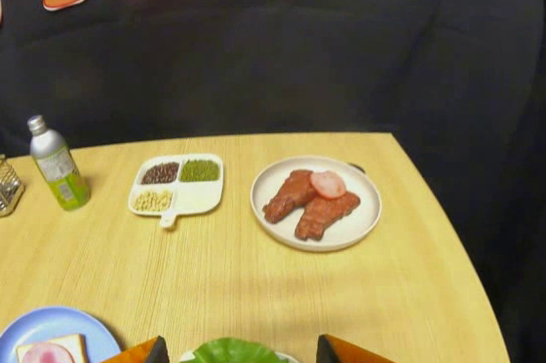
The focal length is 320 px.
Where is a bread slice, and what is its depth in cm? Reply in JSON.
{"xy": [72, 343], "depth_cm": 31.0}
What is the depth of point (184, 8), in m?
0.49
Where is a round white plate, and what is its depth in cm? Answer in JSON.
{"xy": [345, 233], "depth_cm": 44.9}
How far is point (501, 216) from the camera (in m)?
0.74
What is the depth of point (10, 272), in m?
0.42
